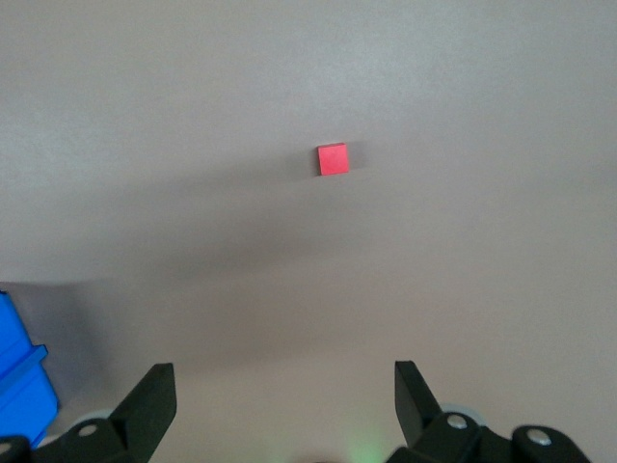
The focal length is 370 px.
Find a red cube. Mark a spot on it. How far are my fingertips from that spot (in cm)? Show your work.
Where the fingertips would meet: at (286, 368), depth: about 16.4 cm
Red cube: at (333, 154), depth: about 47.2 cm
Forward = object depth - fingertip depth = 47.2 - 16.4 = 30.8 cm
Right of the fingertips: about 3.9 cm
Down from the fingertips: about -15.8 cm
Total distance = sqrt(forward^2 + right^2 + down^2) = sqrt(30.8^2 + 3.9^2 + (-15.8)^2) = 34.8 cm
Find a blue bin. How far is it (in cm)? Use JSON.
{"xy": [29, 400], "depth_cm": 55.9}
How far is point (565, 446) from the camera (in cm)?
9.3
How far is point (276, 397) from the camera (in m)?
0.619
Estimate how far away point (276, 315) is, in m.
0.573
